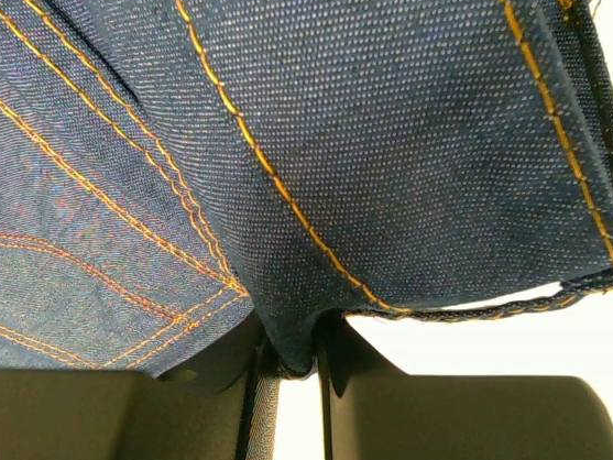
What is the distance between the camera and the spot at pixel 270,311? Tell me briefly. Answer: 0.113 m or so.
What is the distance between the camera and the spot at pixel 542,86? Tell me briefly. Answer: 0.087 m or so.
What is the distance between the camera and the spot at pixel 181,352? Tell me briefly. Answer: 0.179 m or so.
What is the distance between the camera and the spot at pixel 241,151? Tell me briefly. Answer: 0.100 m or so.
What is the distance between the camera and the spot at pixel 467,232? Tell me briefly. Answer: 0.106 m or so.
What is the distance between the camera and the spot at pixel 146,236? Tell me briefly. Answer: 0.160 m or so.
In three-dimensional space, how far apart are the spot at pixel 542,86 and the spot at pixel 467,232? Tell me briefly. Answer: Around 0.036 m, point to point.
